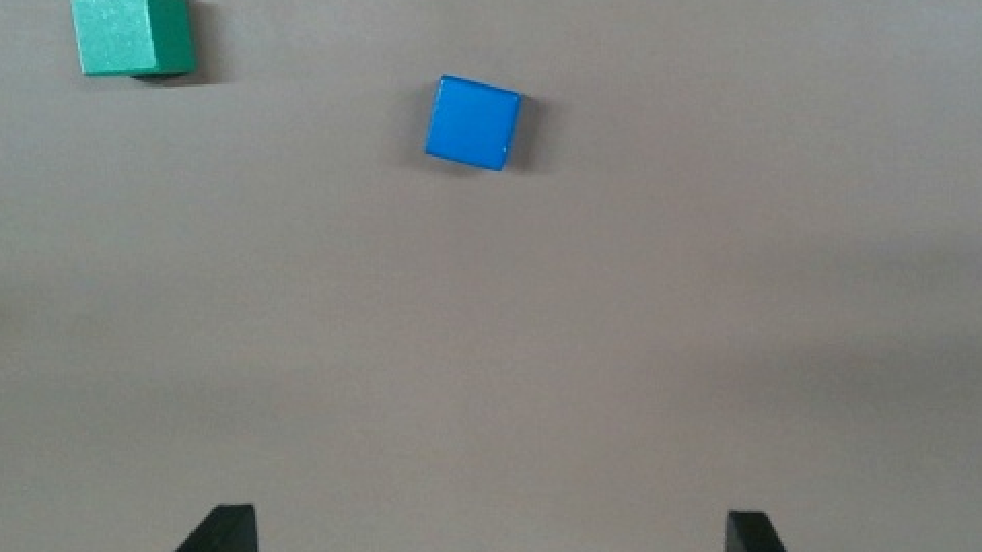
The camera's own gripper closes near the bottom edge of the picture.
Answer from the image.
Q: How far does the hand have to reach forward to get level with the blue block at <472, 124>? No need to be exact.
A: 31 cm
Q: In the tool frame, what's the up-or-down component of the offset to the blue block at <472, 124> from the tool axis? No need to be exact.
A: up: 9 cm
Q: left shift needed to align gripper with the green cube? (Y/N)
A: Y
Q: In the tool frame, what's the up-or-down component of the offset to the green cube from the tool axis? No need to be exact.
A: up: 15 cm
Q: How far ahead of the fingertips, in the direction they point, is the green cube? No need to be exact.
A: 34 cm
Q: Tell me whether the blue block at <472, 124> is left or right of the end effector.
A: left
